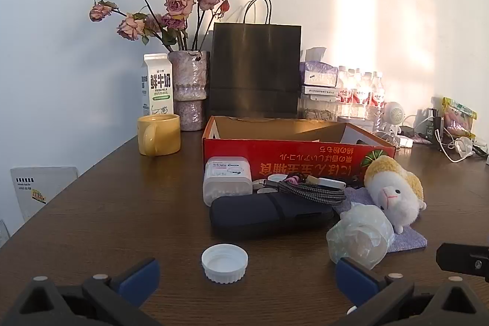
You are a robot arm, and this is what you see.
Input: Would lifting the yellow mug straight up in the picture leave it on the right side of the image?
Output: No
Input: Would it be a mistake to say the yellow mug is farther from the camera than the white cap at x=224, y=262?
Output: No
